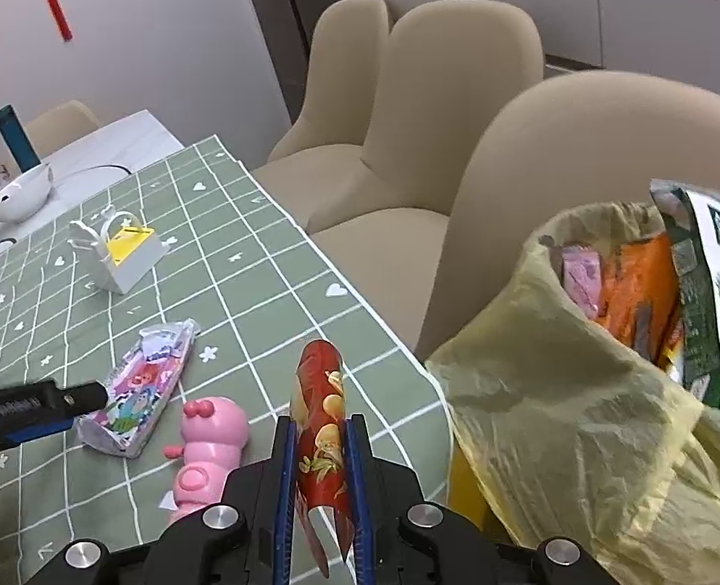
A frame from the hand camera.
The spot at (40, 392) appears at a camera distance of 0.166 m.
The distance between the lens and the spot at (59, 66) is 1.424 m.
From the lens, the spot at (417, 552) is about 0.072 m away.
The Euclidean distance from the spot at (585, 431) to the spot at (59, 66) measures 2.134 m.
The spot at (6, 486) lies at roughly 0.227 m from the camera.
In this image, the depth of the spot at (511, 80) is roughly 0.647 m.
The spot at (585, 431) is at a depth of 0.154 m.
